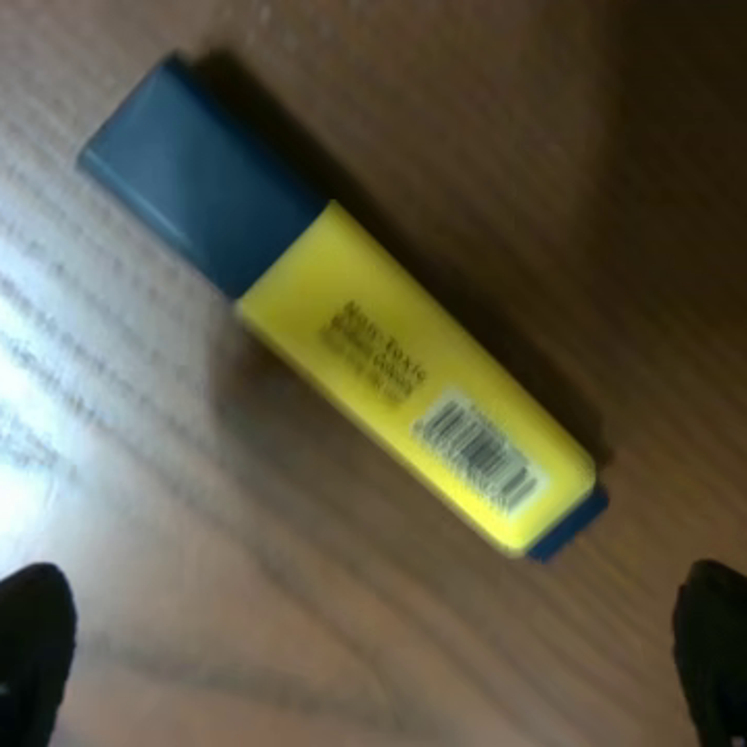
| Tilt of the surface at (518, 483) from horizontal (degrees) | 3° |
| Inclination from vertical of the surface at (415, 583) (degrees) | 90° |
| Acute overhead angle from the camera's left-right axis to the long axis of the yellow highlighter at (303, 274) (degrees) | 45° |
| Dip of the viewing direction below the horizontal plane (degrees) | 71° |
